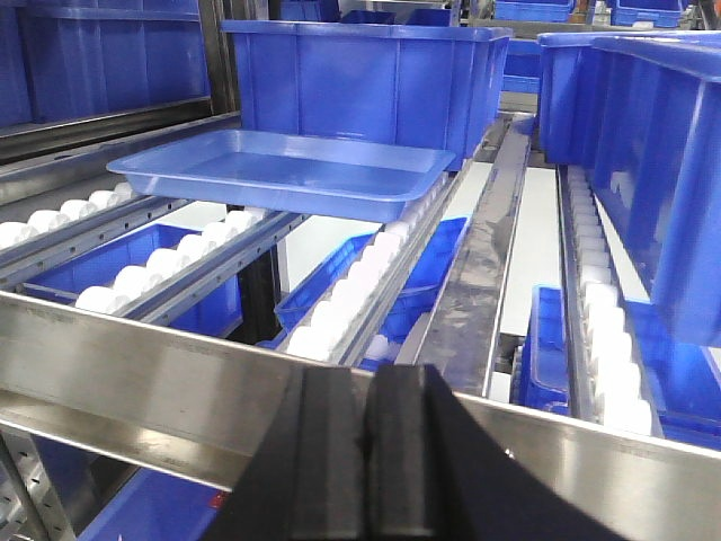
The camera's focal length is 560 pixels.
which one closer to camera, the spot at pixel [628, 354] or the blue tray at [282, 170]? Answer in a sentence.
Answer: Depth-wise, of the spot at pixel [628, 354] and the blue tray at [282, 170], the nearer is the spot at pixel [628, 354].
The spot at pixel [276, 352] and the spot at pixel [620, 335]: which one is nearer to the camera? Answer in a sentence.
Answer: Between the spot at pixel [620, 335] and the spot at pixel [276, 352], the nearer to the camera turns out to be the spot at pixel [276, 352].
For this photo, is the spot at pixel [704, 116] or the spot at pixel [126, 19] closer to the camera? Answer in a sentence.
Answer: Of the two, the spot at pixel [704, 116] and the spot at pixel [126, 19], the one nearest the camera is the spot at pixel [704, 116].
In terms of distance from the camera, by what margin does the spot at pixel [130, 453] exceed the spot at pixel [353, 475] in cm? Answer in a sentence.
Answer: Taking the spot at pixel [353, 475] as the reference, the spot at pixel [130, 453] is farther away by 24.9 centimeters.
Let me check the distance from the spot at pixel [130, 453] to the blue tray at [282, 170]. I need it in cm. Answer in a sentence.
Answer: The spot at pixel [130, 453] and the blue tray at [282, 170] sit about 41.5 centimeters from each other.
